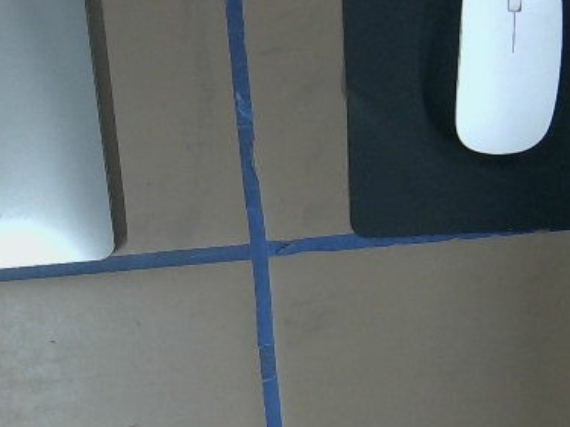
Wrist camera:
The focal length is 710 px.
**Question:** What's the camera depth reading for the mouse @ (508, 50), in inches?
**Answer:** 16.3 in.

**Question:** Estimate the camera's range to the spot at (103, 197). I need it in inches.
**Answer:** 17.0 in.

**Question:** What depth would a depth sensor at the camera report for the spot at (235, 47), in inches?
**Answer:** 17.1 in.

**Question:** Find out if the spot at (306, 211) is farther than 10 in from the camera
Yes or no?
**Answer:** Yes.

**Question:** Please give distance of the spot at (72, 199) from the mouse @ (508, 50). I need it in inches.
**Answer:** 10.7 in.

